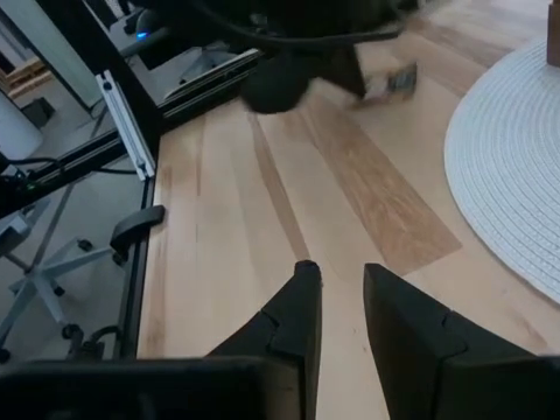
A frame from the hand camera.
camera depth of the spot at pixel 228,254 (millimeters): 308
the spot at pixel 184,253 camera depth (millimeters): 333
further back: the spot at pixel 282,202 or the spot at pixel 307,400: spot at pixel 282,202
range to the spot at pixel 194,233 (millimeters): 349
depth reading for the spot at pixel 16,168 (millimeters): 582
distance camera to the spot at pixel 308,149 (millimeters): 369
